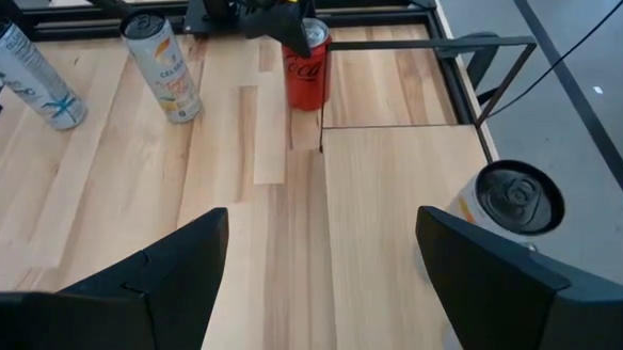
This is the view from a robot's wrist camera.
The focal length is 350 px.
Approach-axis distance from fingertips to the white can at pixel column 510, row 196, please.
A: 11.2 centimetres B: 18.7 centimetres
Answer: A: 11.2 centimetres
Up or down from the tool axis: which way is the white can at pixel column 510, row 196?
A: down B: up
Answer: A: down
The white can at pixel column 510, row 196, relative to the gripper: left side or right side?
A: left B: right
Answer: B: right
